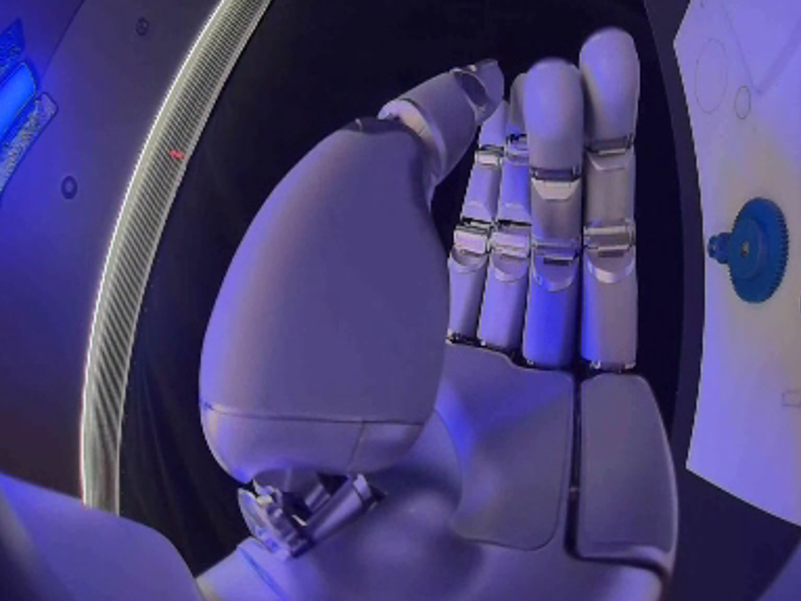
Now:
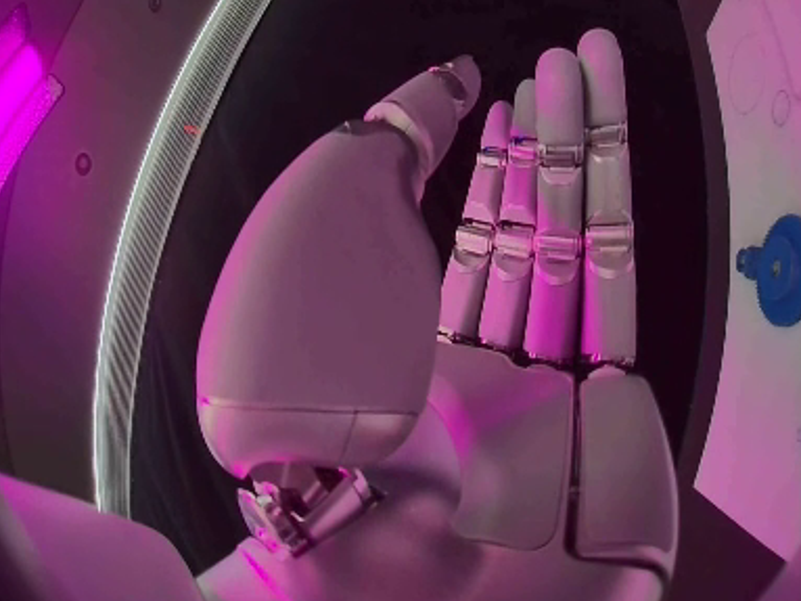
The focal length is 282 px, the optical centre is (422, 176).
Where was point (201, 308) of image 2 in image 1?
[190, 334]
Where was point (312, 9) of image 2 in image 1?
[298, 34]
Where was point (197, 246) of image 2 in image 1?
[184, 271]
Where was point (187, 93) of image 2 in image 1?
[173, 117]
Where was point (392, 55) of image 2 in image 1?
[377, 77]
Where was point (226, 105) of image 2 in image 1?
[213, 130]
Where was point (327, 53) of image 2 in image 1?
[313, 77]
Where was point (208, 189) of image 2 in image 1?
[194, 214]
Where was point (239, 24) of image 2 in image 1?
[225, 49]
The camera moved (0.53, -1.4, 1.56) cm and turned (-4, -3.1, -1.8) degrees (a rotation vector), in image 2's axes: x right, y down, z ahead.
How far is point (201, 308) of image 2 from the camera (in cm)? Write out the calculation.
Match in image 1: (190, 334)
Lens distortion: too large to triangulate
Depth ≈ 78.3 cm
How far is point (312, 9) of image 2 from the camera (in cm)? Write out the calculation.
Match in image 1: (298, 34)
Lens distortion: too large to triangulate
Depth ≈ 101.1 cm
